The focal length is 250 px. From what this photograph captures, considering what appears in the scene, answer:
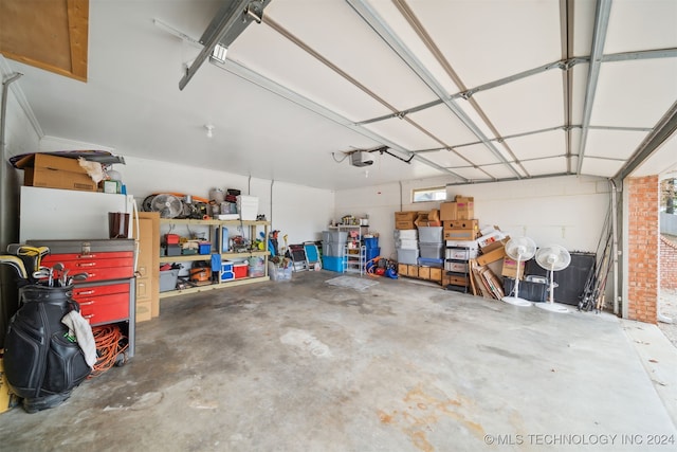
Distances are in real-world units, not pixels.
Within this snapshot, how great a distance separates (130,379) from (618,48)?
429 centimetres

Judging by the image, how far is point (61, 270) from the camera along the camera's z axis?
6.59 ft

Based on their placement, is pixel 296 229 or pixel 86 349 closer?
pixel 86 349

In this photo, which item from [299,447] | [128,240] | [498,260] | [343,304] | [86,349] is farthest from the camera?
[498,260]

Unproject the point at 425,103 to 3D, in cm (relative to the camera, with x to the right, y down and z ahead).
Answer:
(80, -112, 224)

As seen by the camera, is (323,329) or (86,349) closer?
(86,349)

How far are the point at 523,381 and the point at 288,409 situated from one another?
2.14 metres

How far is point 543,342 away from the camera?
307 cm

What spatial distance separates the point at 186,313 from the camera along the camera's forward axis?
385 cm

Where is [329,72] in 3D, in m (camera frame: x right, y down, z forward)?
(-0.07, -1.15, 1.84)

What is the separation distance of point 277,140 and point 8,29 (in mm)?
2730

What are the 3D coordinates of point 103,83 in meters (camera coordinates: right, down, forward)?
(-2.18, -1.32, 2.28)

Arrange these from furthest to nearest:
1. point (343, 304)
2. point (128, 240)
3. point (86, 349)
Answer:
point (343, 304) → point (128, 240) → point (86, 349)

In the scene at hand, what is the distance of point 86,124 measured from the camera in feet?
11.1

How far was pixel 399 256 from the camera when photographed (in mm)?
6684

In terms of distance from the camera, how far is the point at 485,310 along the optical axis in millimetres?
4230

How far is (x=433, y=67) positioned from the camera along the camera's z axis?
68.1 inches

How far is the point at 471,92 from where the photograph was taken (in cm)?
201

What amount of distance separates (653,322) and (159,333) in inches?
285

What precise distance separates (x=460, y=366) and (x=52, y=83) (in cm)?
488

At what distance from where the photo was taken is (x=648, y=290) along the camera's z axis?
153 inches

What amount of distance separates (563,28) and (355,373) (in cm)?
289

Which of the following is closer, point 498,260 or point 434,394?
point 434,394
